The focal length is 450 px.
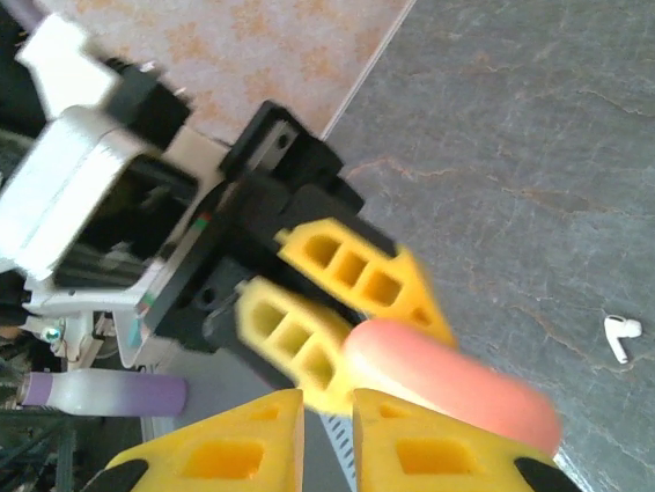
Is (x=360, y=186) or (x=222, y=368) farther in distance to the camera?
(x=222, y=368)

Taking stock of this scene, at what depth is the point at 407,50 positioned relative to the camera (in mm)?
594

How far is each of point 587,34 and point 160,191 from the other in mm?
436

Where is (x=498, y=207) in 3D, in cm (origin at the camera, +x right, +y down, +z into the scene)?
(16.3, -3.7, 43.1)

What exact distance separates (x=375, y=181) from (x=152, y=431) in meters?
0.664

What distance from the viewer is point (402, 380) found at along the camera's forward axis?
121 millimetres

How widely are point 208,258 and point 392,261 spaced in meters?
0.064

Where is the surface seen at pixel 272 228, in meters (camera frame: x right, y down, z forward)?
(-0.019, -0.006, 0.153)

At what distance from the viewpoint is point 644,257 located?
0.328 m

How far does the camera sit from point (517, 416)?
0.360 ft

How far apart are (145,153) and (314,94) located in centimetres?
66.7

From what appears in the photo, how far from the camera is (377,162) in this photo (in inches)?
22.85

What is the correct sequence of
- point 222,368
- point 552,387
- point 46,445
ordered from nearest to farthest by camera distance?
point 552,387 < point 222,368 < point 46,445

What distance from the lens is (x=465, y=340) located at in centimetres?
42.2

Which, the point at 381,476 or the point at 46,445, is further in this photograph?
the point at 46,445

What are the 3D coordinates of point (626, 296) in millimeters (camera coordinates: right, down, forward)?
(220, 37, 330)

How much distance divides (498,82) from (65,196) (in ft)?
1.525

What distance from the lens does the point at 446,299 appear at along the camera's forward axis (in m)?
0.450

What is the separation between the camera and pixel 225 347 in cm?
14.9

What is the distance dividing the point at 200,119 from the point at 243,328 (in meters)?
0.605

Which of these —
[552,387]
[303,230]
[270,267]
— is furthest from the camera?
[552,387]

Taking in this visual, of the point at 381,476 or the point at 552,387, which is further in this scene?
the point at 552,387

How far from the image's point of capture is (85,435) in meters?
3.717
